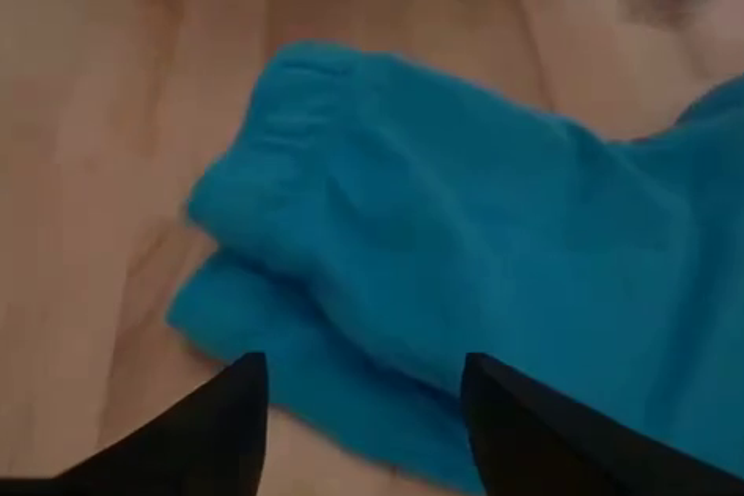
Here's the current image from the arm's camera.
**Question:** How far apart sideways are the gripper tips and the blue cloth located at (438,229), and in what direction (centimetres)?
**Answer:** 3 right

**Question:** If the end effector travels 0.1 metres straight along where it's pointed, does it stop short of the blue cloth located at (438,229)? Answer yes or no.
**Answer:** No.

